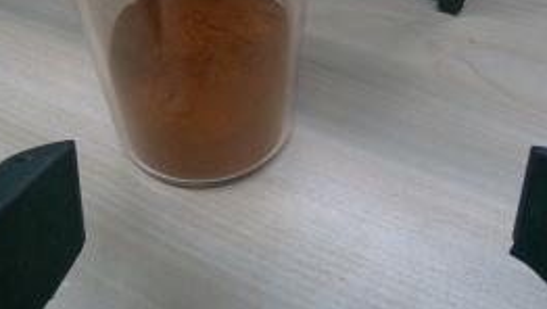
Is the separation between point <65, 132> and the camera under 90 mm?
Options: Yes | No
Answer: No
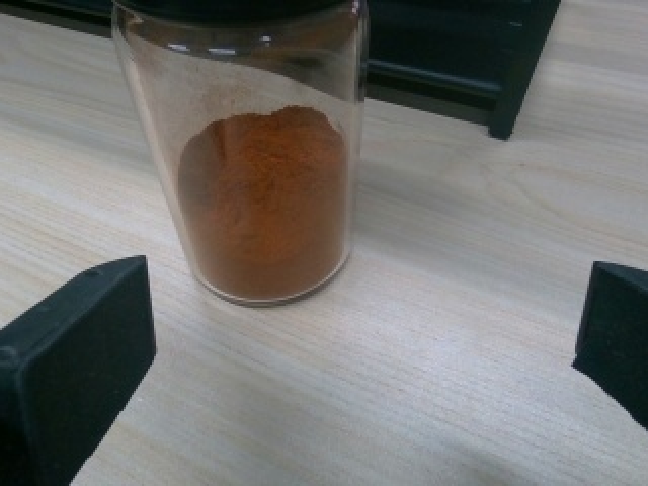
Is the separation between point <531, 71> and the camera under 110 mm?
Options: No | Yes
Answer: No
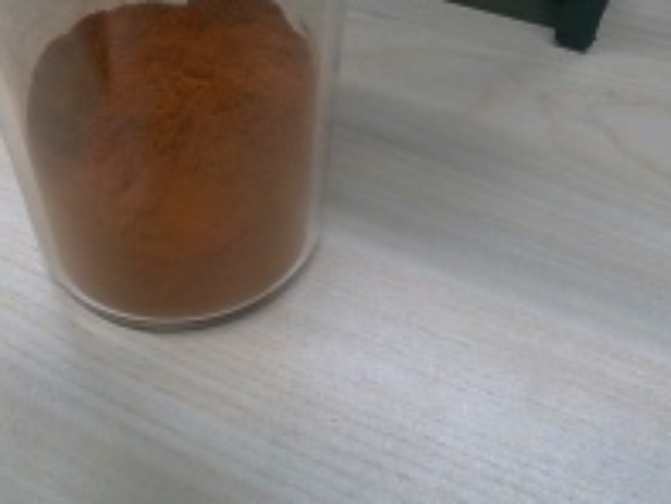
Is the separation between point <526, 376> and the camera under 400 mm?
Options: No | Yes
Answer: Yes
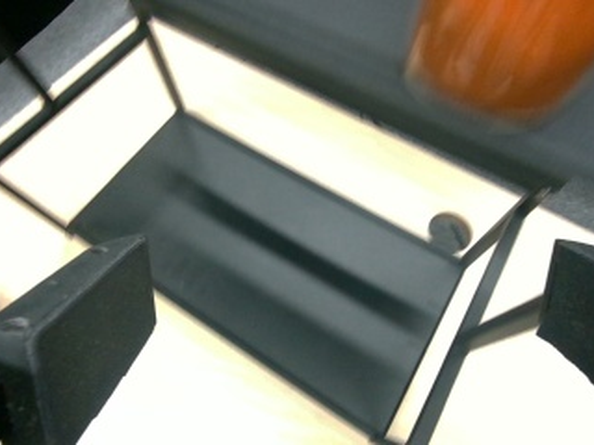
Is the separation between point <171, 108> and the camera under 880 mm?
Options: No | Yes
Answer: Yes
